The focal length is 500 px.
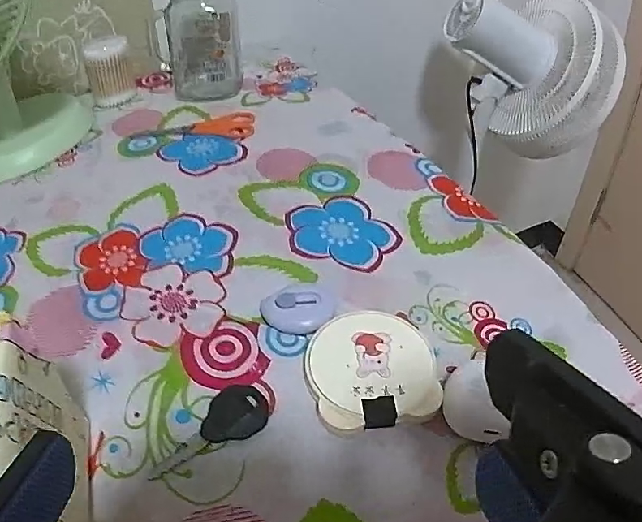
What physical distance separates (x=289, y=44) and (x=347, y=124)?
278mm

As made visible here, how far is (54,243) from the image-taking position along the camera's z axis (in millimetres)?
358

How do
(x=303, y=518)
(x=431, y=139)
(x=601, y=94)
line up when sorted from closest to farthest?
(x=303, y=518) → (x=601, y=94) → (x=431, y=139)

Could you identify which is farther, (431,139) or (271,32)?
(431,139)

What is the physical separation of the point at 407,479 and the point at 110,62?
52.1 centimetres

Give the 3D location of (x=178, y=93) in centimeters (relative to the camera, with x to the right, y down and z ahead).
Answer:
(-15.7, -19.2, 52.9)

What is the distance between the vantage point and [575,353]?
29.2 centimetres

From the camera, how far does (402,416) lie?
25.5 cm

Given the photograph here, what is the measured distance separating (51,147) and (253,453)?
389 millimetres

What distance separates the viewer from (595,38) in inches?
23.33

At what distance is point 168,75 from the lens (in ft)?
1.987

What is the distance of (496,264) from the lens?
0.350 metres

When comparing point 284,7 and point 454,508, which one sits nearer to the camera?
point 454,508

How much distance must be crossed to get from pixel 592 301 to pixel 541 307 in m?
1.200

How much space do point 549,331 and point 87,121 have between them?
49.5 cm

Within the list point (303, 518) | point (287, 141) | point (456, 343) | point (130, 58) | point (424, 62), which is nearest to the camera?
point (303, 518)

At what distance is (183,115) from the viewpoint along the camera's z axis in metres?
0.513

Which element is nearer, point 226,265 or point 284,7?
point 226,265

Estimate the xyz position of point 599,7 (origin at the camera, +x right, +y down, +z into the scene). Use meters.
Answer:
(0.657, -0.592, 0.920)

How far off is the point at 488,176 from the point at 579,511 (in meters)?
1.175

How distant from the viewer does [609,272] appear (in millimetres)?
1273

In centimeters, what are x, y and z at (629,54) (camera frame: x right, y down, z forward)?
(76.3, -51.0, 97.7)

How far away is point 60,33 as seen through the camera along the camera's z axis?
1.708 feet
